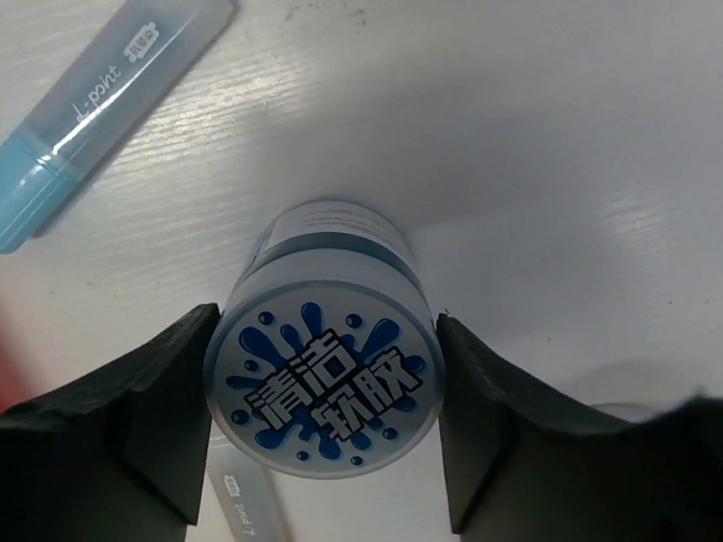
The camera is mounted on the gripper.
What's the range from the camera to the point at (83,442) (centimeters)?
~6.7 centimeters
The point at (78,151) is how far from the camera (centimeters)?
~15.4 centimeters
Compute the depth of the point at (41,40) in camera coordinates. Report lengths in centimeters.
~15.2 centimeters
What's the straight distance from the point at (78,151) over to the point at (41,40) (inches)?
~1.5 inches
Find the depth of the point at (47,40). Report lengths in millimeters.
~153 millimeters
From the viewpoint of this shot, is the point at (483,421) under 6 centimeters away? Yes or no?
No
